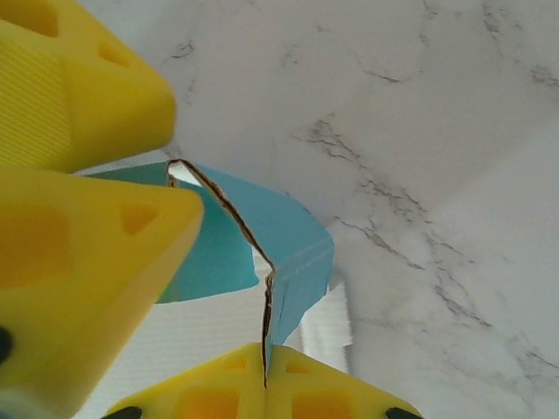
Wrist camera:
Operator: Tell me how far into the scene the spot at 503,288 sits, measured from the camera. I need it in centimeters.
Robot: ~18.2cm
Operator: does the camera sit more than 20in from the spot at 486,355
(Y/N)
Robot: N
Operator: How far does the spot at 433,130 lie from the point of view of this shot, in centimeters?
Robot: ~18.5cm
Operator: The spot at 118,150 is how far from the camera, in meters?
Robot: ~0.082m
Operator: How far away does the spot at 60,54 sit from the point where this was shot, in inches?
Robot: ~2.4in
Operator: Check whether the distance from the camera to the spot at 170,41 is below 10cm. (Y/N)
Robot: N
